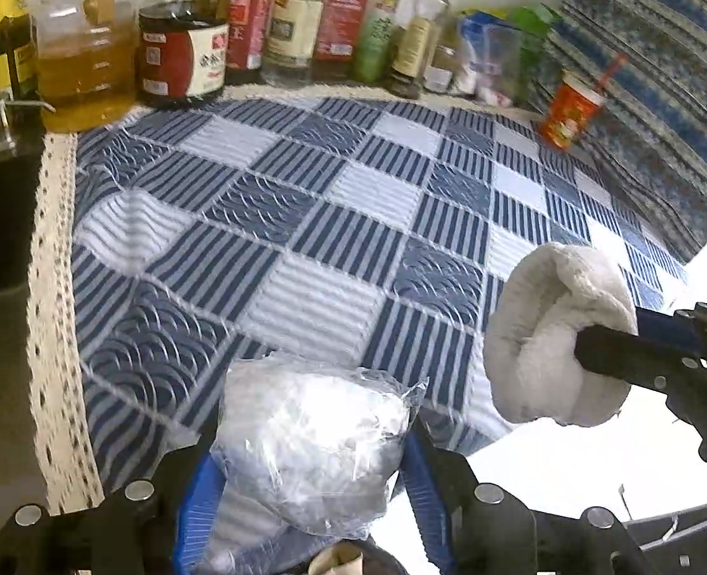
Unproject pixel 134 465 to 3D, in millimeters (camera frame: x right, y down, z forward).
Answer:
(-107, 87, 157)

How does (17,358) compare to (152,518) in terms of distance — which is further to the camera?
(17,358)

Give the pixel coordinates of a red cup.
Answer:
(570, 107)

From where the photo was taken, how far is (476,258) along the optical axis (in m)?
0.335

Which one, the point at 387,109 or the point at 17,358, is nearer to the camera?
the point at 17,358

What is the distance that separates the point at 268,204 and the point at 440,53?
431 millimetres

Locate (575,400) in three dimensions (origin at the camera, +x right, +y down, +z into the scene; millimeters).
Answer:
(85, 40, 127)

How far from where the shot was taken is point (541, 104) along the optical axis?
717 millimetres

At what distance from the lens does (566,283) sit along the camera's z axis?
14.3cm

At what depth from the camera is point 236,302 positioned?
9.49 inches

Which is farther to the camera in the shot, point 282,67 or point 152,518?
point 282,67

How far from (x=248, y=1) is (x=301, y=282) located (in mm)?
343

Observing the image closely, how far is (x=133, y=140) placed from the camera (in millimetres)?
323

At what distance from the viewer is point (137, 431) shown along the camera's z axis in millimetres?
169

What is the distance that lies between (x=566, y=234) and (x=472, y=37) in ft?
1.209

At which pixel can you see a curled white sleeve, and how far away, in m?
(551, 333), 0.135 m

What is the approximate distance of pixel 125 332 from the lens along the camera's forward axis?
20.3cm

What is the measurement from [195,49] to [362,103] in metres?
0.227

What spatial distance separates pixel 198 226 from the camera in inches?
10.76

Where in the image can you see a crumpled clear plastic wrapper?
(315, 448)
